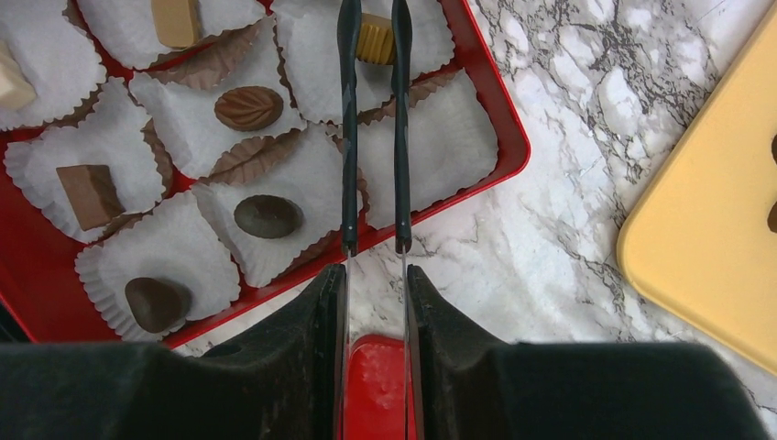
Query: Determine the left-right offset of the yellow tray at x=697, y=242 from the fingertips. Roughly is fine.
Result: Best guess: 20 centimeters to the right.
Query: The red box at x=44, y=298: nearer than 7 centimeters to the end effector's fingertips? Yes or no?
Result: No.
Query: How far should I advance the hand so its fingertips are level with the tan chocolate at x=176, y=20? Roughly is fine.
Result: 13 centimeters more.
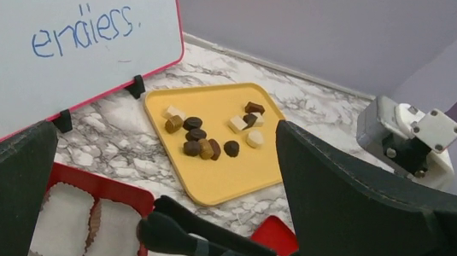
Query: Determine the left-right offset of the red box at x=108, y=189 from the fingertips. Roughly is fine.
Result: Best guess: 8 centimeters to the left.
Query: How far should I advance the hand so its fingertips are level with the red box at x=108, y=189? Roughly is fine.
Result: 11 centimeters more.
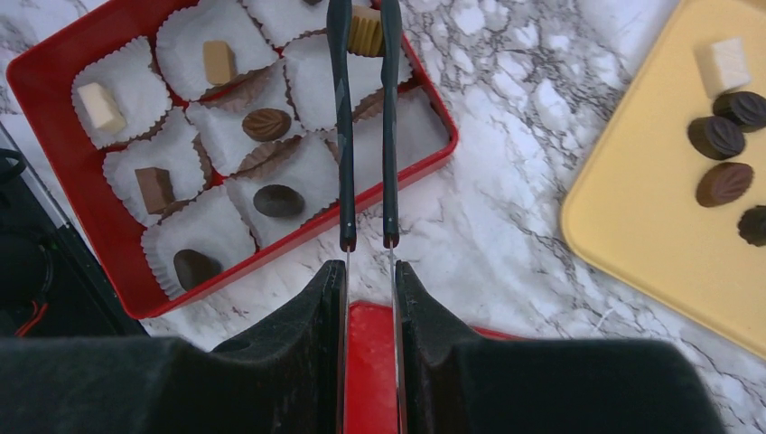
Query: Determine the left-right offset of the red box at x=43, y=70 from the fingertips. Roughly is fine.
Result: Best guess: 24 centimeters to the left.
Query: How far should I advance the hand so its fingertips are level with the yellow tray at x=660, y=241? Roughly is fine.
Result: 9 centimeters more.
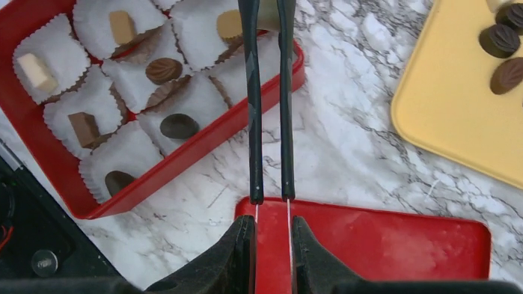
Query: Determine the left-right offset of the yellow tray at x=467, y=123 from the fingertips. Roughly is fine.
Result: Best guess: 18 centimeters to the right.
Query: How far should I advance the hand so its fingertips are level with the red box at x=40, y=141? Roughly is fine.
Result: 14 centimeters more.
